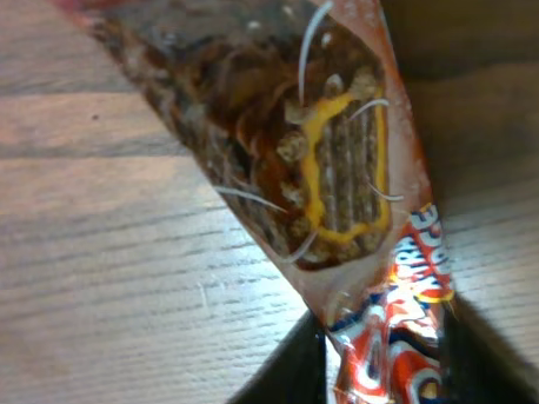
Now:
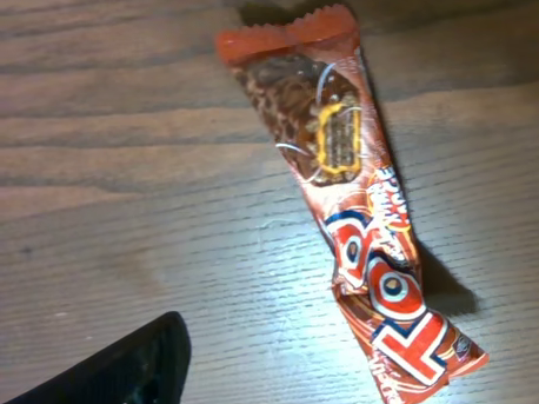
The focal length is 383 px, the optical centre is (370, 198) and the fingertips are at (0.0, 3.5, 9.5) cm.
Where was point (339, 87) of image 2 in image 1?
[344, 59]
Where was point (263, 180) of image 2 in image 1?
[199, 216]
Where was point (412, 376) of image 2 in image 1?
out of view
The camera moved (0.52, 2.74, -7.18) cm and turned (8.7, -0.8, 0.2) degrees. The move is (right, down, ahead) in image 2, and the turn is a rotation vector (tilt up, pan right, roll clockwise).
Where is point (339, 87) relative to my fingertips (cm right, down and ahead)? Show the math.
Same point in image 1: (344, 59)
Lens distortion: small
Corrected for the turn = (344, 59) rotated by (-8.7, 0.8, -0.2) degrees = (350, 122)
Disparity in y = 122 - 87 = 35 px
Pixels from centre = 122 - 198 = -76 px
Depth = (focal length × move down - pixels from centre × move ahead) / disparity = (383 × 2.74 - (-76) × (-7.18)) / 35 = (1049.42 - 545.68) / 35 = 503.74 / 35 = 14.4 cm
Right of the camera = (x - centre x) × depth / focal length = (339 - 370) × 14.4 / 383 = -1.2 cm
Down from the camera = (y - centre y) × depth / focal length = (87 - 198) × 14.4 / 383 = -4.2 cm
Offset = (right, down, depth) - fingertips = (-1.2, -4.2, 14.4) - (0.0, 3.5, 9.5) = (-1.2, -7.7, 4.9) cm
If I closed now, would that point be between the fingertips? no
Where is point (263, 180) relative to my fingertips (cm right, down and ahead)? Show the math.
Same point in image 1: (199, 216)
Lens distortion: small
Corrected for the turn = (199, 216) rotated by (-8.7, 0.8, -0.2) degrees = (202, 275)
Disparity in y = 275 - 180 = 95 px
Pixels from centre = 275 - 198 = 77 px
Depth = (focal length × move down - pixels from centre × move ahead) / disparity = (383 × 2.74 - 77 × (-7.18)) / 95 = (1049.42 - (-552.86)) / 95 = 1602.28 / 95 = 16.9 cm
Right of the camera = (x - centre x) × depth / focal length = (263 - 370) × 16.9 / 383 = -4.7 cm
Down from the camera = (y - centre y) × depth / focal length = (180 - 198) × 16.9 / 383 = -0.8 cm
Offset = (right, down, depth) - fingertips = (-4.7, -0.8, 16.9) - (0.0, 3.5, 9.5) = (-4.7, -4.3, 7.4) cm
If I closed now, would that point be between the fingertips? no
